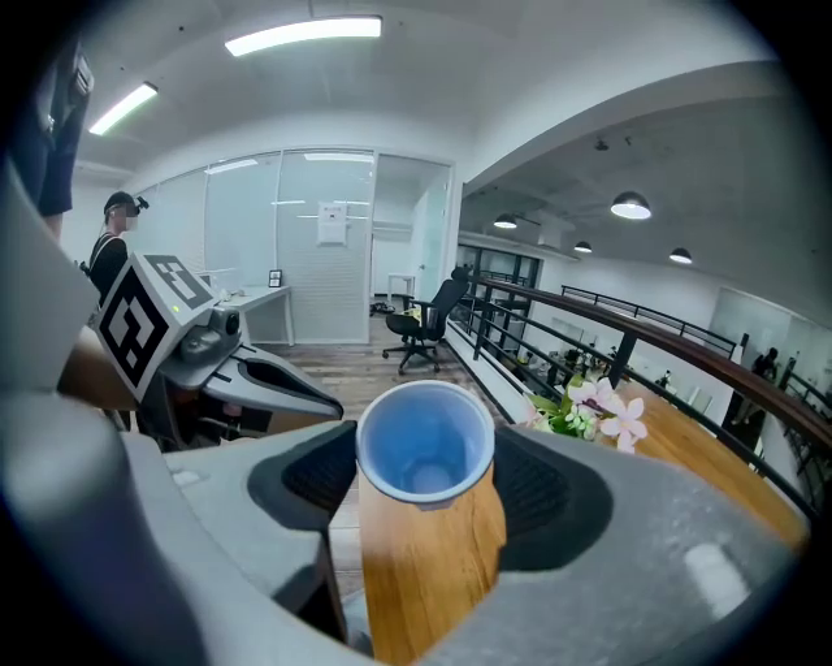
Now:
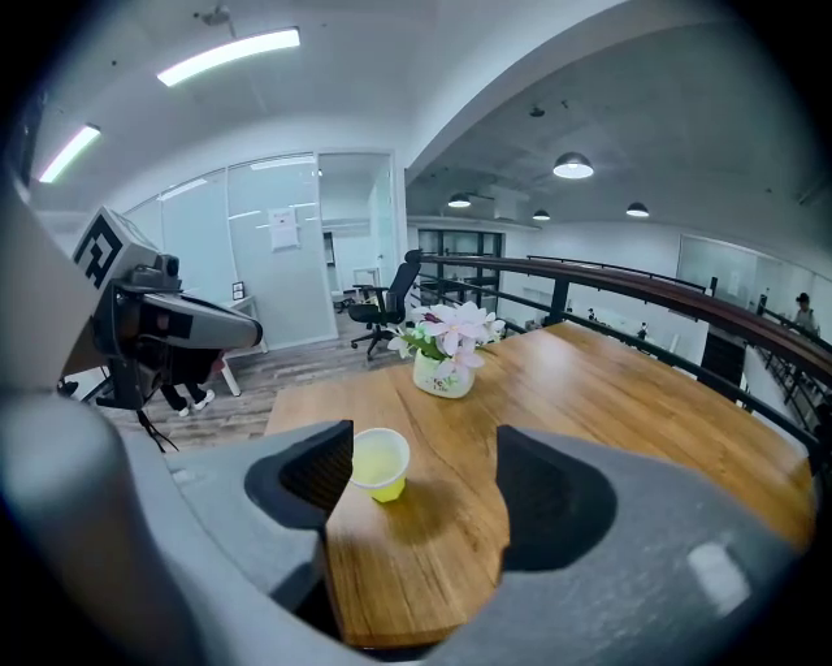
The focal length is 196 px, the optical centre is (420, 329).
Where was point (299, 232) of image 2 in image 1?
[348, 230]
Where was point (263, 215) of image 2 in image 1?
[310, 206]
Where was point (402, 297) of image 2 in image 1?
[444, 314]
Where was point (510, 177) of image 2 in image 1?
[557, 204]
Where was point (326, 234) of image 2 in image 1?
[372, 236]
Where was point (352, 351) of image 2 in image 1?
[383, 361]
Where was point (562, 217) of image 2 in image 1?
[603, 252]
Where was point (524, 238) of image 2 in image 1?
[561, 267]
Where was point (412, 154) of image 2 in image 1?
[474, 170]
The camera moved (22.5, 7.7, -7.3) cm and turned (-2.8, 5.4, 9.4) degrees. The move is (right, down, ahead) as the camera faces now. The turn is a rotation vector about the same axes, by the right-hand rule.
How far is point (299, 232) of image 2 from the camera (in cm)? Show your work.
Match in image 1: (348, 230)
Lens distortion: too large to triangulate
Estimated depth: about 197.2 cm
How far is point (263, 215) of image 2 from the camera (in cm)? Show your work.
Match in image 1: (310, 206)
Lens distortion: too large to triangulate
Estimated depth: about 174.2 cm
